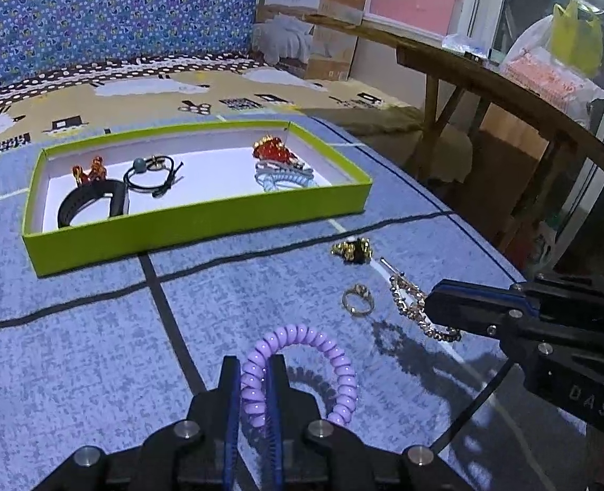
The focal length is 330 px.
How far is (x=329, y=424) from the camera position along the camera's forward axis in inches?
3.06

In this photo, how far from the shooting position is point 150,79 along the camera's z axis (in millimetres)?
903

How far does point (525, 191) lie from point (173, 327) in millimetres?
1334

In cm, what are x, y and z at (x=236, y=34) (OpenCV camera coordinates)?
(-26.8, -102.4, 130.7)

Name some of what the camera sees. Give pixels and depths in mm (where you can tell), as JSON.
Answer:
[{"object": "shallow lime-green tray", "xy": [198, 227], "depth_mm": 210}, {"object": "black curved band", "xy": [87, 197]}, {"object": "blue-grey patterned mat", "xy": [44, 366], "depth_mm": 117}, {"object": "purple spiral hair tie", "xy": [319, 351]}, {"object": "gold ring", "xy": [357, 298]}, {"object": "orange-red clip", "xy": [98, 170]}]

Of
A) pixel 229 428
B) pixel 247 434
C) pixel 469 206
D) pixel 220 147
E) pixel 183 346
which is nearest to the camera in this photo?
pixel 229 428

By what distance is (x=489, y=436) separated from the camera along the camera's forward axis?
0.482 feet

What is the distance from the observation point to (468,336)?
0.209 meters

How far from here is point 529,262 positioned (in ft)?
3.330

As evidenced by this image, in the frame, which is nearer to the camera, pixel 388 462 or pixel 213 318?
pixel 388 462

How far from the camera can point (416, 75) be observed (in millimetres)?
1199

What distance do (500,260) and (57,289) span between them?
40.0 cm

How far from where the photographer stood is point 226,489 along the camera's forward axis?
0.193ft

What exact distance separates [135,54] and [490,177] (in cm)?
152.3

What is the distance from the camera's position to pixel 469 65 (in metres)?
0.399

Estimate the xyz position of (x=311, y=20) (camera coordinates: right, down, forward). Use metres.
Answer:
(0.040, -0.482, 0.578)

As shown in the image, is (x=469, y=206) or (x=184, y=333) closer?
(x=184, y=333)

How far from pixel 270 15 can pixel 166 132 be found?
1.292m
